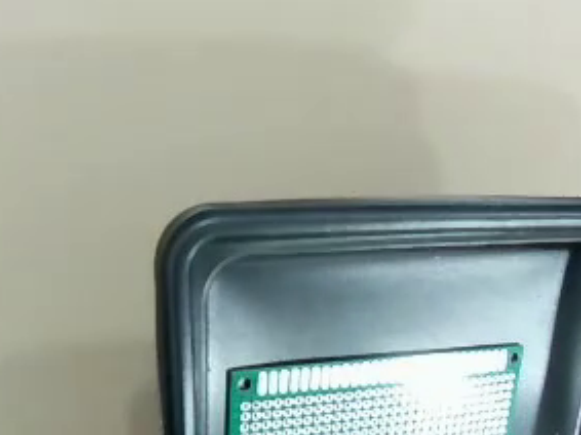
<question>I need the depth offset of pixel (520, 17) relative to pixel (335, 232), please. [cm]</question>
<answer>10.3 cm.</answer>
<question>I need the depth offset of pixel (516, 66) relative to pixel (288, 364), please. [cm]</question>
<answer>7.9 cm.</answer>
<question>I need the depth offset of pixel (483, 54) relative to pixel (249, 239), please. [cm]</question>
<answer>10.3 cm.</answer>
